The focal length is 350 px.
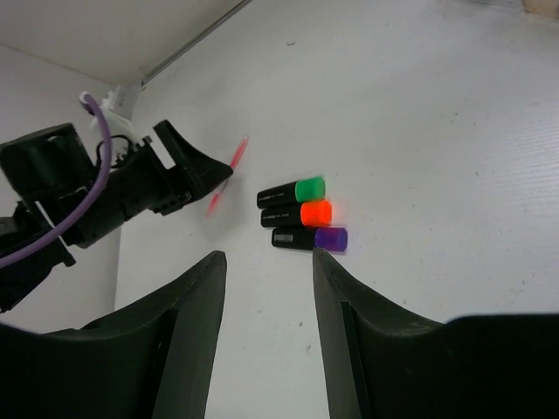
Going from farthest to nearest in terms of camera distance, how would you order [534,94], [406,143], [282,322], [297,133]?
[297,133] → [282,322] → [406,143] → [534,94]

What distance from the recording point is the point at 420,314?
307 mm

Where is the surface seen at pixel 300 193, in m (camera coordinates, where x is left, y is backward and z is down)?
(-0.022, -0.403, -0.022)

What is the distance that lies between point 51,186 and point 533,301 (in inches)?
16.42

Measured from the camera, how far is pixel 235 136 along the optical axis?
53.2 cm

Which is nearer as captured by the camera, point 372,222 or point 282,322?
point 372,222

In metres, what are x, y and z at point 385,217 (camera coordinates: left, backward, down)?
(-0.104, -0.343, 0.006)

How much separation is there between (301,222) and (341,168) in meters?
0.07

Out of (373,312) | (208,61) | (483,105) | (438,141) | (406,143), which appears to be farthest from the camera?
(208,61)

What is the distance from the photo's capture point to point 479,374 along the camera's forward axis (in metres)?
0.03

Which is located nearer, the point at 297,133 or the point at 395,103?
the point at 395,103

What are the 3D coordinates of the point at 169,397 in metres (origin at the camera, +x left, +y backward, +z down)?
(0.025, -0.077, 0.042)

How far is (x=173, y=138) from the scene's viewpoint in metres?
0.40

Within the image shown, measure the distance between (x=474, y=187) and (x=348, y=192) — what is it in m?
0.12

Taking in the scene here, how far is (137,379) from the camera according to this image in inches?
2.39

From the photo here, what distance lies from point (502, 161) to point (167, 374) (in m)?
0.30

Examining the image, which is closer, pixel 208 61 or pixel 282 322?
pixel 282 322

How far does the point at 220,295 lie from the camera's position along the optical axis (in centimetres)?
13.9

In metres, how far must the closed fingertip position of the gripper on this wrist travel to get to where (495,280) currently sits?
0.22

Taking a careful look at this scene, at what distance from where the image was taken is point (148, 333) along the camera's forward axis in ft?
0.22

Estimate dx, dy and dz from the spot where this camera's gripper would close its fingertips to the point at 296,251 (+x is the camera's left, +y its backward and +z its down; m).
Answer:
(-0.024, -0.266, 0.029)

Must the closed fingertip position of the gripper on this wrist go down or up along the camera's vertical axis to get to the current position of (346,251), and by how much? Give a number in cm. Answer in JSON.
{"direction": "down", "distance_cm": 2.3}

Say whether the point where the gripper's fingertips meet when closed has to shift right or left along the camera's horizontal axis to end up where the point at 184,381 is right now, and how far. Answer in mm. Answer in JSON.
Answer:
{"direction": "left", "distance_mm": 20}

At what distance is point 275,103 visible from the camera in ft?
1.57

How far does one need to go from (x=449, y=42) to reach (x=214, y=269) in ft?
1.06

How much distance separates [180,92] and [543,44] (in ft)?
1.91

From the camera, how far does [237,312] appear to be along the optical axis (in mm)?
474
